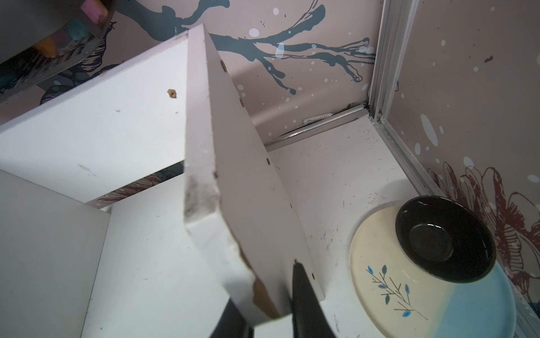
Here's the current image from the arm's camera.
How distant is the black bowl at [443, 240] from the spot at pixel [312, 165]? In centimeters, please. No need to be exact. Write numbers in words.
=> Twenty-six centimetres.
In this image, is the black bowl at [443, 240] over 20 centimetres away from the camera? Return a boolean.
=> True
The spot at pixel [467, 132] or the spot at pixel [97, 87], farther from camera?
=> The spot at pixel [467, 132].
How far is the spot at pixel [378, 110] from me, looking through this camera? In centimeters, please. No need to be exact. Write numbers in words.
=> Fifty-one centimetres.
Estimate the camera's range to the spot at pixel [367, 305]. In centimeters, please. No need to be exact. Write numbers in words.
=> Thirty-one centimetres.
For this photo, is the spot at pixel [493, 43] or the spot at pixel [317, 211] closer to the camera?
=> The spot at pixel [493, 43].
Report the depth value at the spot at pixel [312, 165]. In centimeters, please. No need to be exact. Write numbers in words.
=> Forty-seven centimetres.
